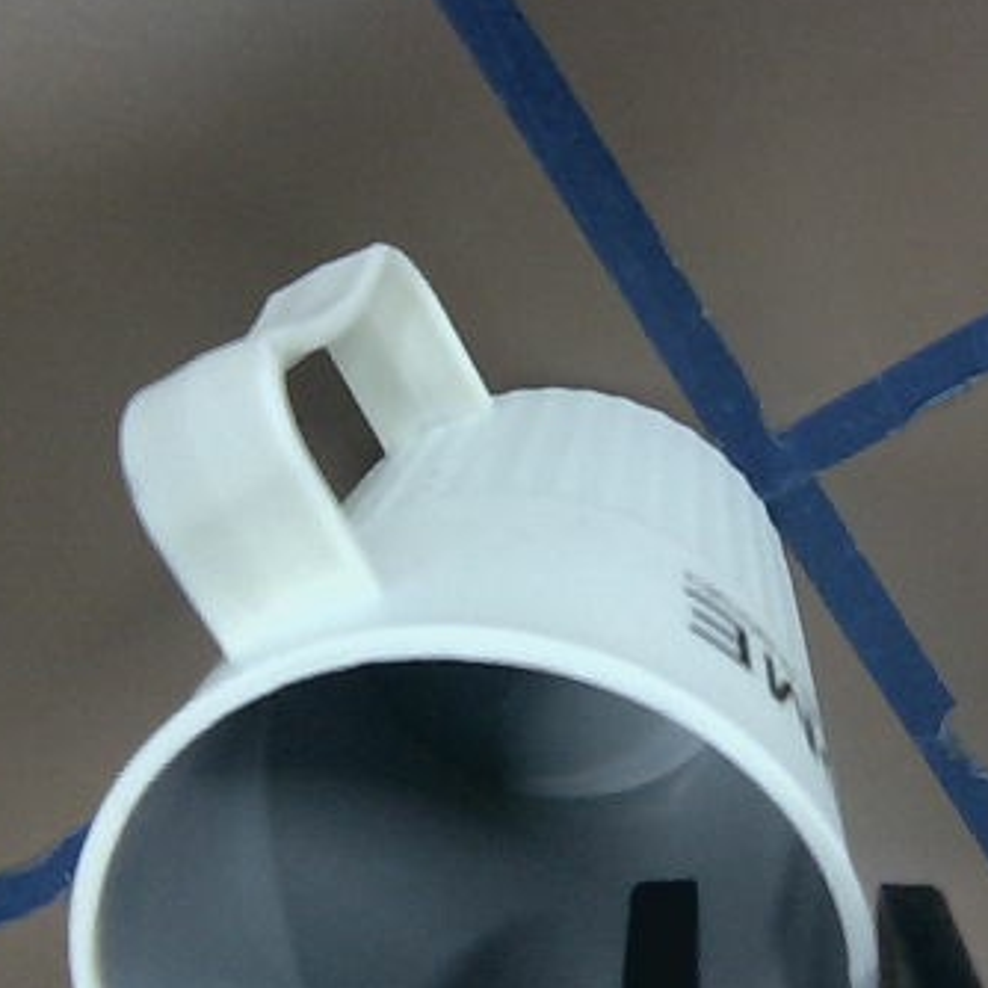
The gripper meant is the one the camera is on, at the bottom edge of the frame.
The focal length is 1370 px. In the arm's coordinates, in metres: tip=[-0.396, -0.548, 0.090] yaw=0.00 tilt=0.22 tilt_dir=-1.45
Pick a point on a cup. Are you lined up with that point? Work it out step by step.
Cup: at (507, 693)
Going straight down, the gripper lands at: (779, 958)
Gap right in the image: about -0.039 m
Gap up in the image: about -0.003 m
Image right, in the arm's axes = (cos(yaw), sin(yaw)) = (cos(0.00), sin(0.00)) = (1.000, 0.000)
Image up, in the arm's axes = (-sin(yaw), cos(yaw)) = (0.000, 1.000)
Move = gap right * image right + gap up * image up = -0.039 * (1.000, 0.000) + (-0.003) * (0.000, 1.000) = (-0.039, -0.003) m
New position = tip + move = (-0.396, -0.548) + (-0.039, -0.003) = (-0.435, -0.551) m
Distance to move = sqrt((-0.039)^2 + (-0.003)^2) = 0.039 m
Lined up (within 0.02 m)? 0.039 >= 0.02, so no
